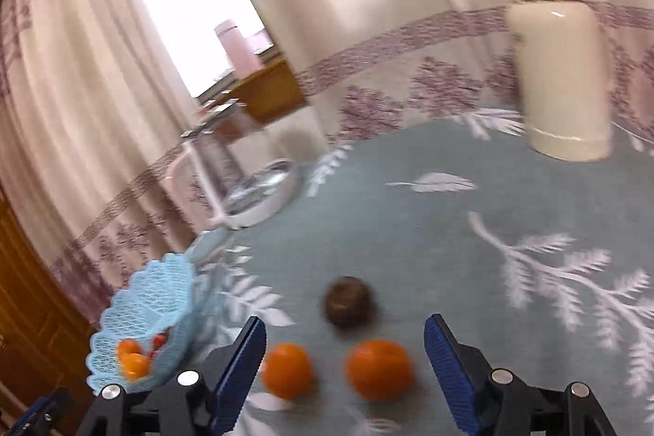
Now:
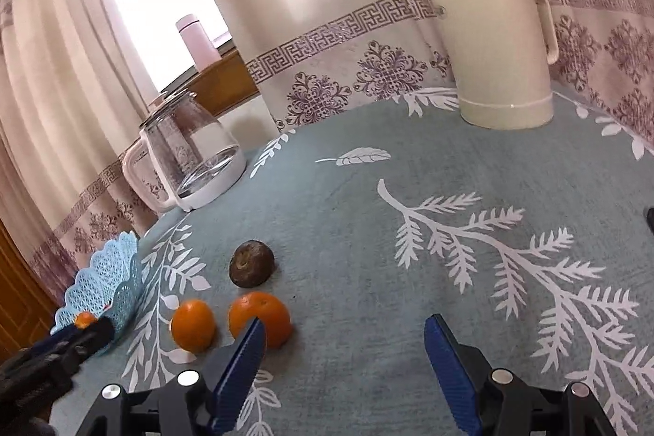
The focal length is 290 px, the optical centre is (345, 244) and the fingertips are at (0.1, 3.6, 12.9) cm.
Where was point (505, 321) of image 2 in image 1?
[606, 357]
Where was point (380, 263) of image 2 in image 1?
[491, 304]
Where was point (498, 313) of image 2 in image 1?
[600, 350]
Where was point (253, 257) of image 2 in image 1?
[354, 297]
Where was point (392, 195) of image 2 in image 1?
[487, 230]
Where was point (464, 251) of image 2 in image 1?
[567, 293]
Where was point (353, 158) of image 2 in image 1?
[432, 185]
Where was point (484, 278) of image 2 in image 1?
[586, 318]
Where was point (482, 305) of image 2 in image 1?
[587, 344]
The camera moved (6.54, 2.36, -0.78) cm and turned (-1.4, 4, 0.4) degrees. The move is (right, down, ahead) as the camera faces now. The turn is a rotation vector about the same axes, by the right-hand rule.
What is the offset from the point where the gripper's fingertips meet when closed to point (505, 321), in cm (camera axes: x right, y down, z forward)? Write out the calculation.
Same point in image 1: (606, 357)
Lens distortion: too large to triangulate
Depth ≈ 12.7 cm
Right of the camera ≈ 8.1 cm
Down from the camera ≈ 3.9 cm
From the fingertips = (right, down, depth) - fingertips = (8.1, 3.9, 12.7) - (0.1, 3.6, 12.9) = (8.0, 0.3, -0.2) cm
Would closing now pinch that exact spot? no
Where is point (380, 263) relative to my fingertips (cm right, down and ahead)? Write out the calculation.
Same point in image 1: (491, 304)
Lens distortion: too large to triangulate
Depth ≈ 19.4 cm
Right of the camera = (x - centre x) · depth / focal length = (380 - 345) · 19.4 / 290 = 2.3 cm
Down from the camera = (y - centre y) · depth / focal length = (263 - 244) · 19.4 / 290 = 1.3 cm
From the fingertips = (right, down, depth) - fingertips = (2.3, 1.3, 19.4) - (0.1, 3.6, 12.9) = (2.2, -2.3, 6.5) cm
Would closing now pinch that exact spot? no
